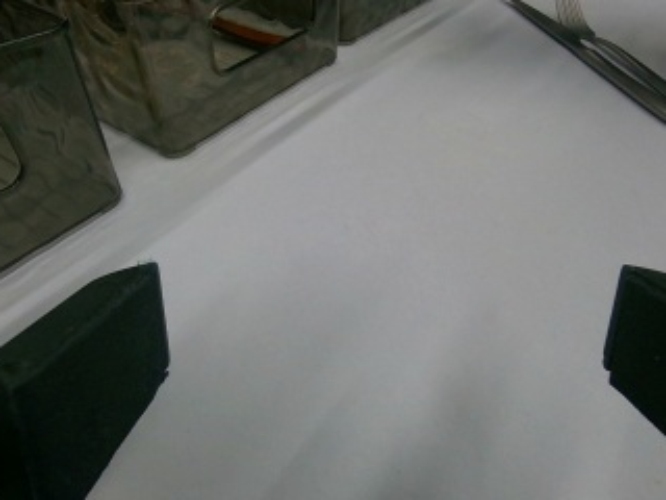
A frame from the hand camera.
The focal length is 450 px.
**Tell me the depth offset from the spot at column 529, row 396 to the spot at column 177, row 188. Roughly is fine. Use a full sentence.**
The depth of the spot at column 177, row 188 exceeds that of the spot at column 529, row 396 by 69 millimeters.

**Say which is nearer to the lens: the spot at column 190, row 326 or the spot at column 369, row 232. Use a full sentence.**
Weighing the spot at column 190, row 326 against the spot at column 369, row 232 for camera distance, the nearer is the spot at column 190, row 326.

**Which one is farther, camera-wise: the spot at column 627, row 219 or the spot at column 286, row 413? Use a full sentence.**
As for the spot at column 627, row 219 and the spot at column 286, row 413, the farther away is the spot at column 627, row 219.

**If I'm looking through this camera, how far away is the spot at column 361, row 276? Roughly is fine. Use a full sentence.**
The estimated depth of the spot at column 361, row 276 from the camera is 180 millimeters.

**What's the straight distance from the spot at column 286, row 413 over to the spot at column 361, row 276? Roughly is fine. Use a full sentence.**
The real-world distance between the spot at column 286, row 413 and the spot at column 361, row 276 is approximately 62 millimeters.

